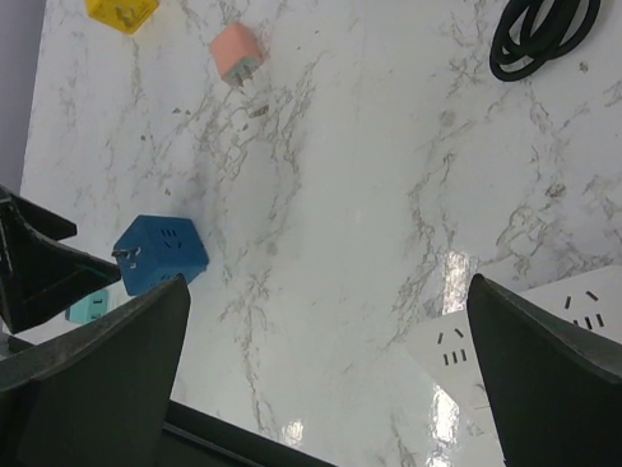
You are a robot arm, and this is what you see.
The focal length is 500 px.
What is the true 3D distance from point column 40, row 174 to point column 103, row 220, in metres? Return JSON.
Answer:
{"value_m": 0.185}
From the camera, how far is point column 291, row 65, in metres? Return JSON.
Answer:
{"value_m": 0.466}
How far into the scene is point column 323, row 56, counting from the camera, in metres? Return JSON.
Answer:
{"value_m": 0.445}
